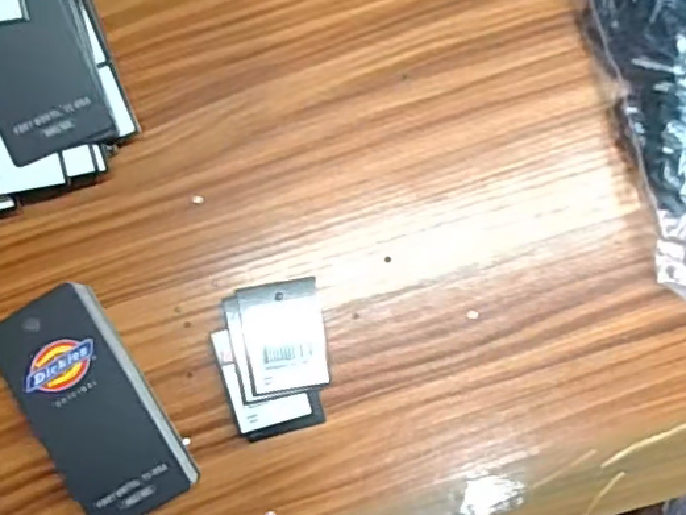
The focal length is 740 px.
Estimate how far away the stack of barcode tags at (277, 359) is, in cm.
35.0
